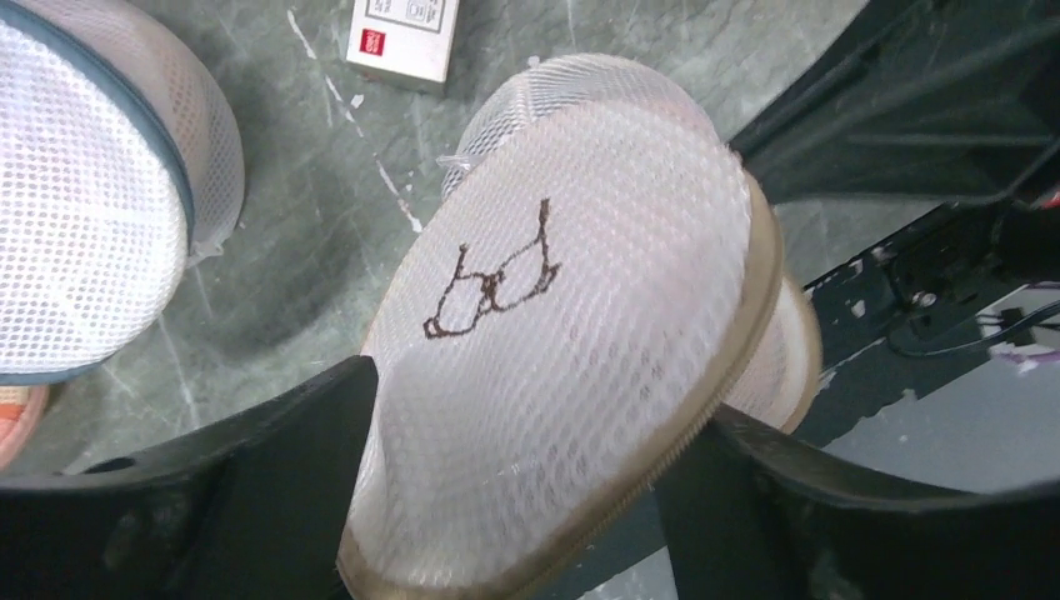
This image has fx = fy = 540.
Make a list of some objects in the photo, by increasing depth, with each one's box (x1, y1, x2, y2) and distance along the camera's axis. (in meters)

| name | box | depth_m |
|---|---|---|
| white mesh laundry bag | [0, 0, 244, 385] | 0.210 |
| white small box | [346, 0, 459, 94] | 0.297 |

